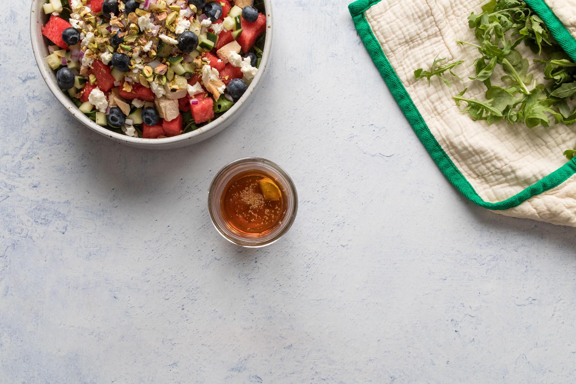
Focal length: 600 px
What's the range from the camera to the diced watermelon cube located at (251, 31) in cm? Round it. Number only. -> 45
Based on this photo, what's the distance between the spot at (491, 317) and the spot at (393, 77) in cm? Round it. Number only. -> 22
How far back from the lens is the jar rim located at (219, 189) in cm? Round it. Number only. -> 49
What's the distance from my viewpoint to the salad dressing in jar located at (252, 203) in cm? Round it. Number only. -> 49
